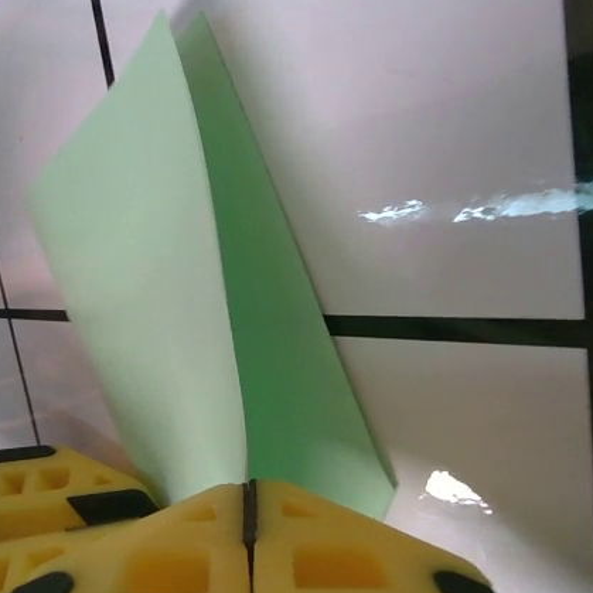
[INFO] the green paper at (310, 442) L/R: right
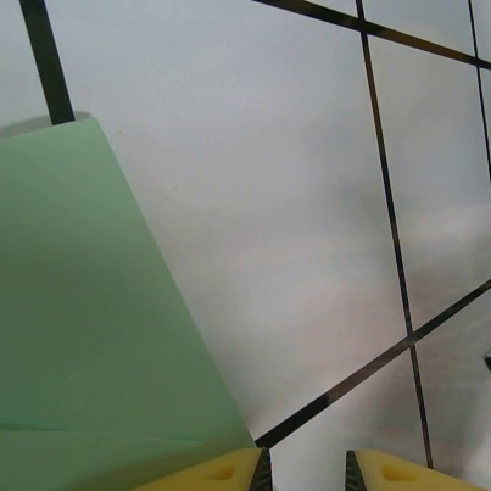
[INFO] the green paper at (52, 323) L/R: left
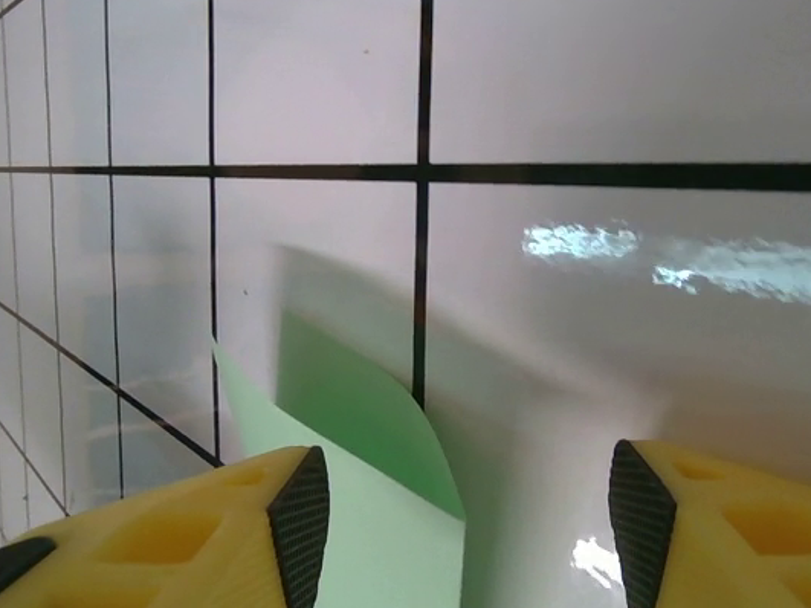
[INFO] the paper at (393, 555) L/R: left
